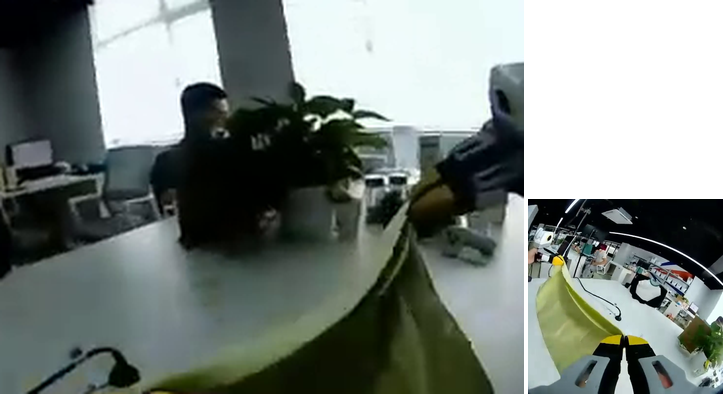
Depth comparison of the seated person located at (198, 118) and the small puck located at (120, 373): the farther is the seated person.
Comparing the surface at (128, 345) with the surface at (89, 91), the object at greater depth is the surface at (89, 91).
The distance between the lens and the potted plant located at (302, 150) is 947 mm.
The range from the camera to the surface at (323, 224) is 981 mm.
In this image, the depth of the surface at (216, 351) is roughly 520 mm.
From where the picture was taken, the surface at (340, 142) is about 943 mm away.
